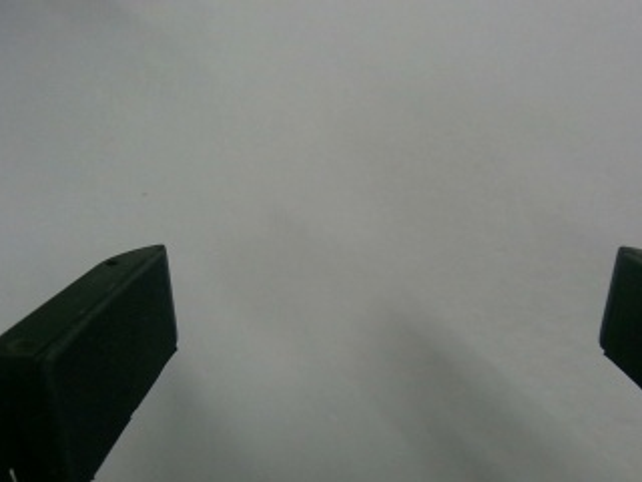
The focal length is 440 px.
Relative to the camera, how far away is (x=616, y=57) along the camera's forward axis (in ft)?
0.62

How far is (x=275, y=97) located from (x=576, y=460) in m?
0.18

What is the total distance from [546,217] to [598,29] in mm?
108

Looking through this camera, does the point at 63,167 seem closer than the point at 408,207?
No

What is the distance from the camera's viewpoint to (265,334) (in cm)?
15.4

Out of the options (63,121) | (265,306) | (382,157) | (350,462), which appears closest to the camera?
(350,462)

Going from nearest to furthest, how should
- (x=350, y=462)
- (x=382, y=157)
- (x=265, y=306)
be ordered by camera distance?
1. (x=350, y=462)
2. (x=265, y=306)
3. (x=382, y=157)

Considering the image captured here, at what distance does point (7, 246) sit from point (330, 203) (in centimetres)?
13.2

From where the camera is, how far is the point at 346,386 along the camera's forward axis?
14.3 cm

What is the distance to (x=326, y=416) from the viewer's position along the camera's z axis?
0.14 metres

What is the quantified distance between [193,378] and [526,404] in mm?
109

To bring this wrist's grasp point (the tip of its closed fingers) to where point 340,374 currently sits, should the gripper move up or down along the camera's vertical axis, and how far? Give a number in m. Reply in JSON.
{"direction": "down", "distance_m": 0.038}

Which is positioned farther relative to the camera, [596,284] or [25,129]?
[25,129]

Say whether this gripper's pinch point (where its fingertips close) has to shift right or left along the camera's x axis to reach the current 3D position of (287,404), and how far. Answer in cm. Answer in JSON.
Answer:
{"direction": "left", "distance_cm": 2.6}

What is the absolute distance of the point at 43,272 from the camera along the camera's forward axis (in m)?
0.18

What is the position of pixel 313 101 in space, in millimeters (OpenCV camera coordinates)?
(-3, -63, 197)

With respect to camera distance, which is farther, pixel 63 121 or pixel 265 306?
pixel 63 121

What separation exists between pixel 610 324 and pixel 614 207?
0.10 m

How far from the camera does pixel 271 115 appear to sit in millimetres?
196

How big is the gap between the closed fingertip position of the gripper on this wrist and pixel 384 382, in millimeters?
50

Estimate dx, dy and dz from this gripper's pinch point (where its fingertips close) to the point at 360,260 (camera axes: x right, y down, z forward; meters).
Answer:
(0.000, 0.001, 0.050)

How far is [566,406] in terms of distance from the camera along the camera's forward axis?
13.2 cm

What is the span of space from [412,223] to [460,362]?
0.175 feet

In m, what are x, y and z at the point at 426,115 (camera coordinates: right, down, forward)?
(0.046, -0.054, 0.186)

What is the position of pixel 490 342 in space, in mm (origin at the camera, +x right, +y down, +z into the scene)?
(57, 34, 143)

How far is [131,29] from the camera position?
9.18 inches

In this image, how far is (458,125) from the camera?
182 millimetres
